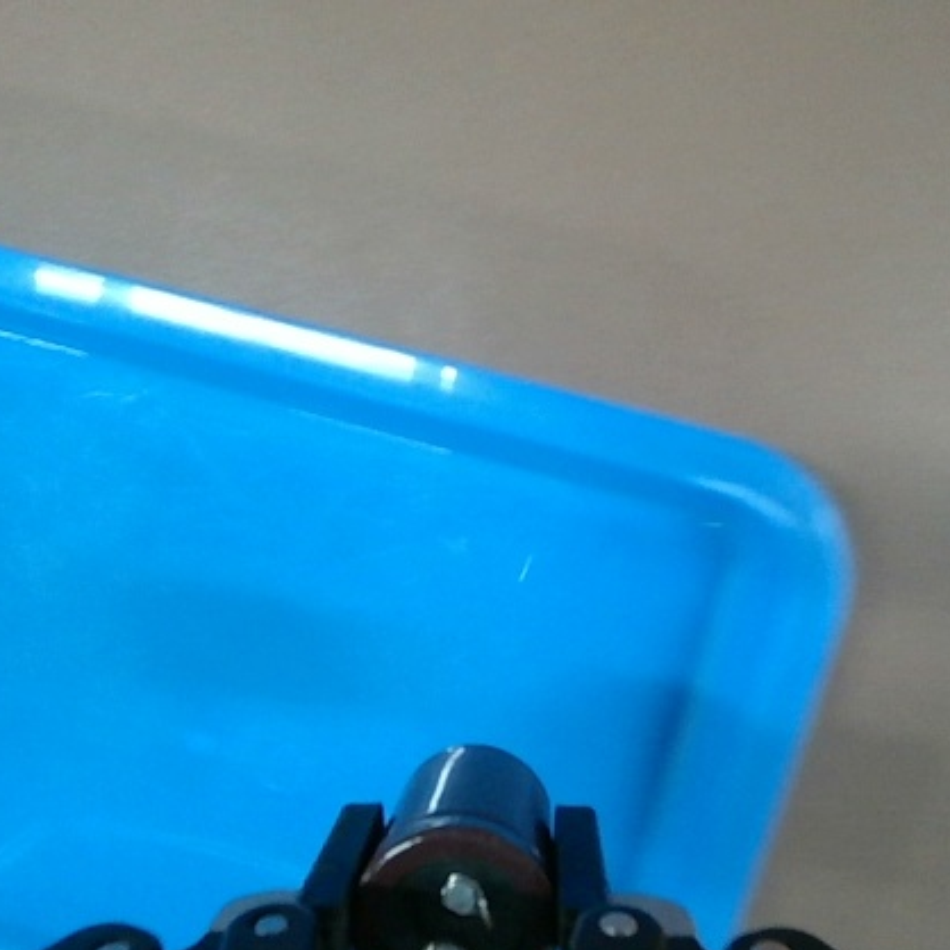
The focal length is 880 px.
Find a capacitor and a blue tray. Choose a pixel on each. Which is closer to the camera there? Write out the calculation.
Capacitor: at (455, 919), depth ~ 12.3 cm
Blue tray: at (157, 569), depth ~ 26.9 cm
Comparison: 12.3 < 26.9
Answer: capacitor
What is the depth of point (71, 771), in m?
0.283
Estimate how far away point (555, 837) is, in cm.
14.9
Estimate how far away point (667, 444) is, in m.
0.219
